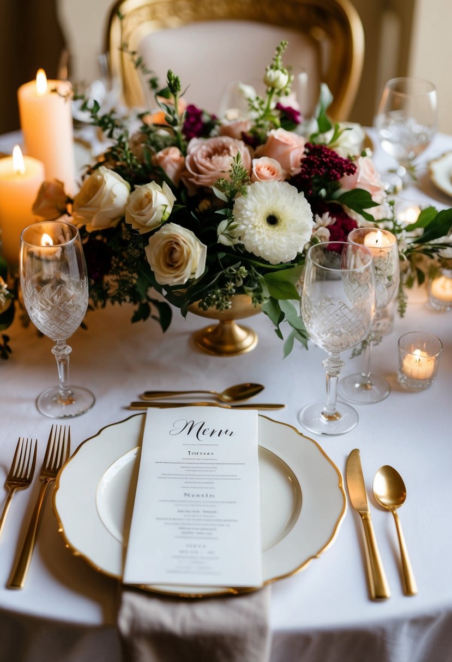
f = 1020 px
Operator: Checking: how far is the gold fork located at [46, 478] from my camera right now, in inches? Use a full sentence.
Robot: The range from the camera to the gold fork located at [46, 478] is 40.6 inches.
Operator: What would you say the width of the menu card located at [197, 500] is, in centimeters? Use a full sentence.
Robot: Width-wise, the menu card located at [197, 500] comes in at 11.9 centimeters.
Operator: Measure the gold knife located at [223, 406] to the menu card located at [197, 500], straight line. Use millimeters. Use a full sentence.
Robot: The Euclidean distance from the gold knife located at [223, 406] to the menu card located at [197, 500] measures 148 millimeters.
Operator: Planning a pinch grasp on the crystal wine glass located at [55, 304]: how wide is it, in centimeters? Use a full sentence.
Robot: The crystal wine glass located at [55, 304] is approximately 6.6 centimeters in width.
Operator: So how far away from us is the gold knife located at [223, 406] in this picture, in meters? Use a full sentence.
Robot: Seen from the camera, the gold knife located at [223, 406] lies at a depth of 1.102 meters.
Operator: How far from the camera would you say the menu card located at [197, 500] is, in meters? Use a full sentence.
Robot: From the viewpoint of this photo, the menu card located at [197, 500] is 0.982 meters away.
